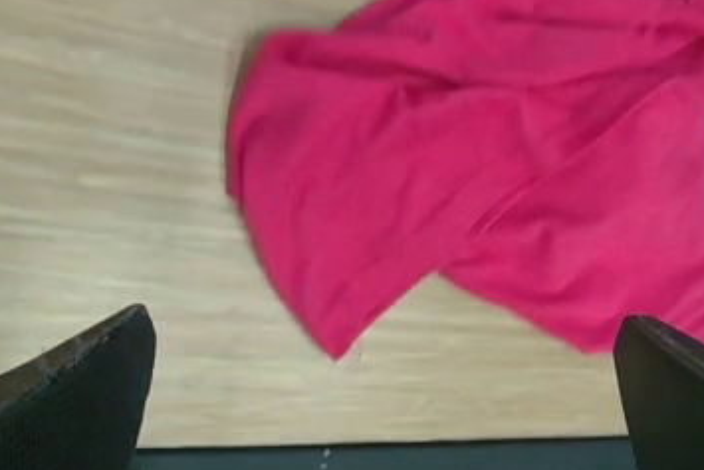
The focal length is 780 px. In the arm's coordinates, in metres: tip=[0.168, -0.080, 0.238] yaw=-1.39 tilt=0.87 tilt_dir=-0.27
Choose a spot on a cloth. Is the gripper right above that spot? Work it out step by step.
Cloth: pixel (500, 131)
Going straight down, the gripper lands at: (163, 218)
Offset right in the image ≈ 0.162 m
Offset up in the image ≈ 0.037 m
Image right, in the arm's axes = (cos(yaw), sin(yaw)) = (cos(-1.39), sin(-1.39)) = (0.180, -0.984)
Image up, in the arm's axes = (-sin(yaw), cos(yaw)) = (0.984, 0.180)
Move = offset right × image right + offset up × image up = 0.162 × (0.180, -0.984) + 0.037 × (0.984, 0.180) = (0.066, -0.153) m
Target = tip + move = (0.168, -0.080) + (0.066, -0.153) = (0.234, -0.233) m
Length of the move = √(0.066² + (-0.153)²) = 0.167 m
Lined up (within 0.02 m)? 0.167 ≥ 0.02, so no
